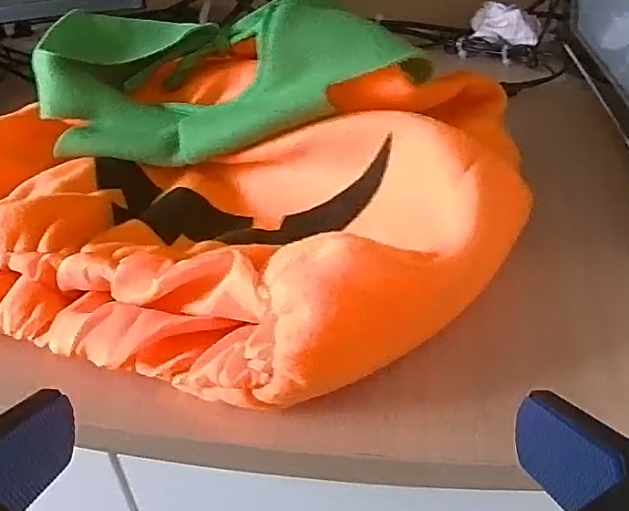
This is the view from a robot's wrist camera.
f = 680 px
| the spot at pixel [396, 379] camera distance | 0.272 m |
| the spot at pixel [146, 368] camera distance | 0.273 m |
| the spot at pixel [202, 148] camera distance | 0.395 m |
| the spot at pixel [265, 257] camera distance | 0.280 m |
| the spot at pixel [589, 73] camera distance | 0.512 m |
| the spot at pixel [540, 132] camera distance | 0.470 m |
